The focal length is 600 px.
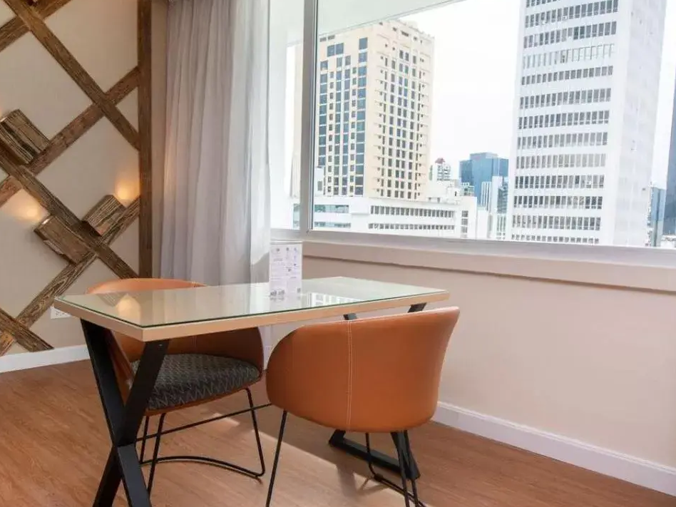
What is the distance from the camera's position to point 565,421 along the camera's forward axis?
8.07 feet

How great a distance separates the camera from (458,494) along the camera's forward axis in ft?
7.08

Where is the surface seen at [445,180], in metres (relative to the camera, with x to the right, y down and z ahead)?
(0.55, -0.37, 3.07)

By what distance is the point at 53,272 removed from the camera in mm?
4038

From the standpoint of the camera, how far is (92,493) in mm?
2208

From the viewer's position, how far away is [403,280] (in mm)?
3114

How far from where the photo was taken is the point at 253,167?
369cm

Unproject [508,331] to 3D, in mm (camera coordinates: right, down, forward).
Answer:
(769, 354, 2661)

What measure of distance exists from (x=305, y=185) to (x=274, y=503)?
209 centimetres

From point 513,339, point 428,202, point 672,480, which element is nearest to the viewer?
point 672,480

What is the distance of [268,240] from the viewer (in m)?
3.72

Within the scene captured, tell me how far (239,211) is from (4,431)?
1.68 m

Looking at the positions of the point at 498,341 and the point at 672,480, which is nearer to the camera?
the point at 672,480

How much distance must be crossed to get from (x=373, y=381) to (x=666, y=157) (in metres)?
1.50

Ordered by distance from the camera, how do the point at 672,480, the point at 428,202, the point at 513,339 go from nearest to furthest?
the point at 672,480 < the point at 513,339 < the point at 428,202

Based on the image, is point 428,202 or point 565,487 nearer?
point 565,487

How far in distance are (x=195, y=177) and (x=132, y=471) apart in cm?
264

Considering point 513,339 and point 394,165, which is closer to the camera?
point 513,339

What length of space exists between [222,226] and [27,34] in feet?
5.36

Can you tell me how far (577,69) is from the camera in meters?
2.54

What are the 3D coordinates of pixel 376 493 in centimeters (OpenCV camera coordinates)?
(14, 88, 218)

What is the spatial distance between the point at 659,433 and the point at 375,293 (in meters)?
1.20

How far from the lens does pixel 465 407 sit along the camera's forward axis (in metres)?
2.84
